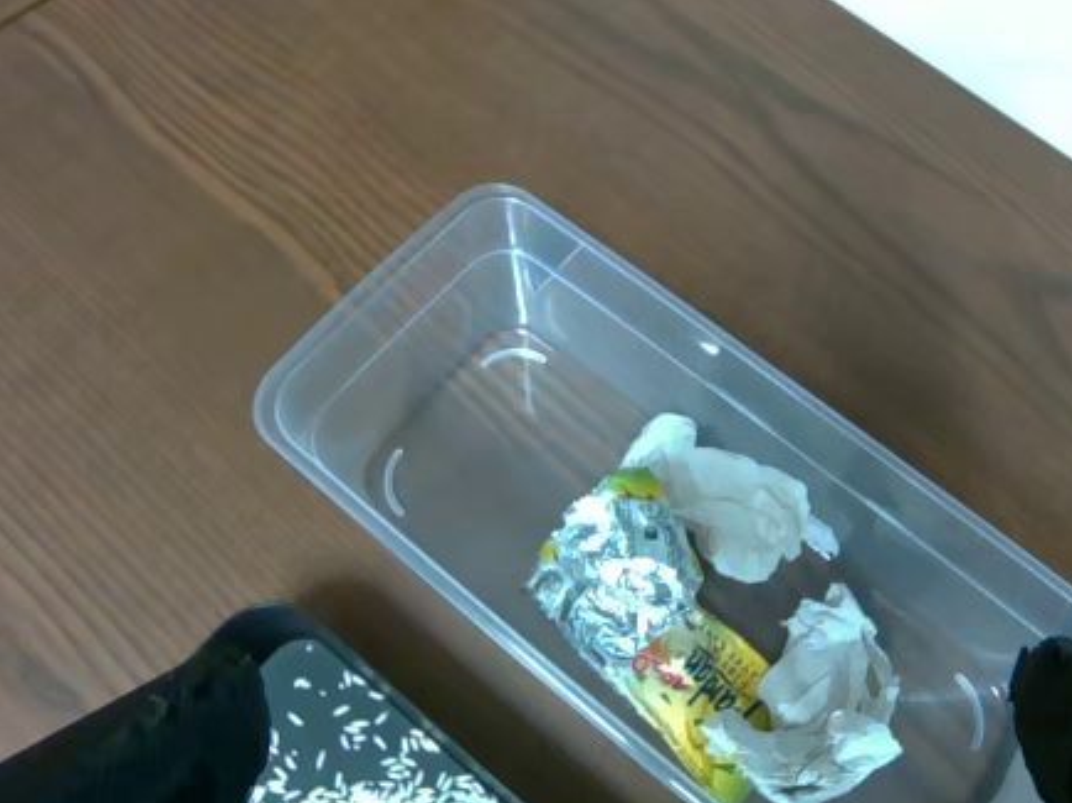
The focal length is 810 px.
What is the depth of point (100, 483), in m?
0.35
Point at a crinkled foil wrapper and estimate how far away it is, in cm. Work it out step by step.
Location: (616, 581)
Edge pixels: (568, 507), (668, 627)
Apparent size = sqrt((668 - 568)^2 + (627 - 507)^2) = 156 px
True size: about 6.2 cm
Distance = focal length * true size / apparent size = 810 * 6.2 / 156 = 32.2 cm
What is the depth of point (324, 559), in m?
0.35
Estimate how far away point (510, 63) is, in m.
0.46
